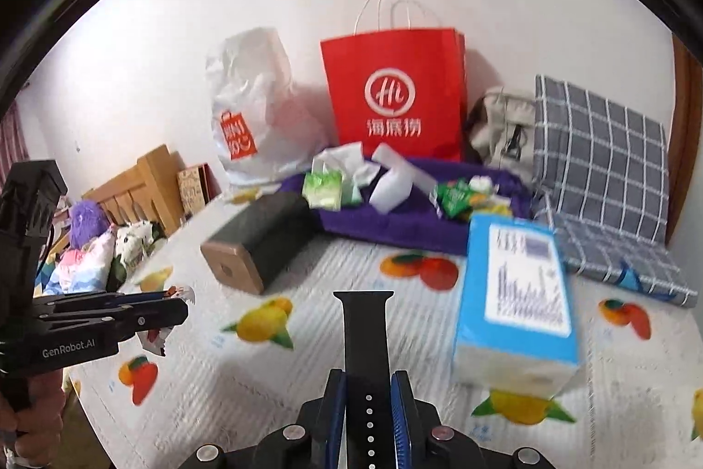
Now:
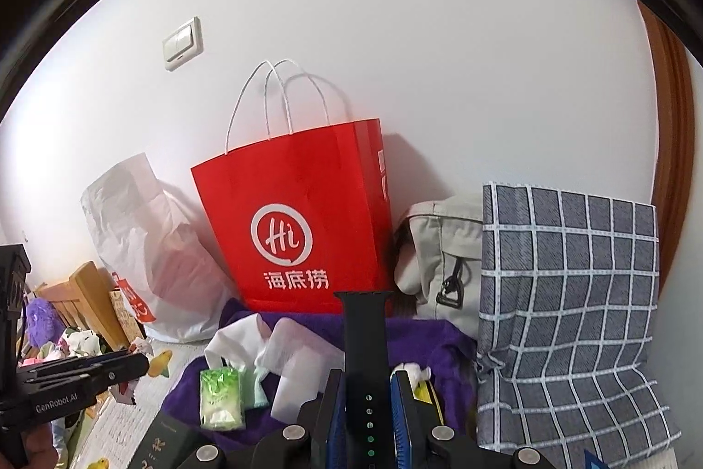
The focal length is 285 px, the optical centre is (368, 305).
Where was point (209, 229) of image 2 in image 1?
[307, 103]
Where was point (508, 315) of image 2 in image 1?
[553, 155]
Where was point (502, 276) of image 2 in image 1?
[548, 127]
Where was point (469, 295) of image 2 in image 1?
[525, 152]
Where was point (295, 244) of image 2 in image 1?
[400, 99]
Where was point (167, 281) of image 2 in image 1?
[280, 117]
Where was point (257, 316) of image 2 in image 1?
[361, 144]
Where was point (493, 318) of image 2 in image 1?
[543, 153]
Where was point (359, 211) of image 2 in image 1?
[452, 81]
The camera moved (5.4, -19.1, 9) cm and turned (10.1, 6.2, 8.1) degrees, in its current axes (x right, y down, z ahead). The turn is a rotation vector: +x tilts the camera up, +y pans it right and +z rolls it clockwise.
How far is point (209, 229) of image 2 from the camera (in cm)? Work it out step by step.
Same point in image 1: (307, 103)
Lens distortion: too large to triangulate
Estimated depth ~ 47.5 cm
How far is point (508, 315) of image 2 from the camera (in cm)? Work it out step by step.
Same point in image 1: (553, 155)
Lens distortion: too large to triangulate
Estimated depth ~ 25.4 cm
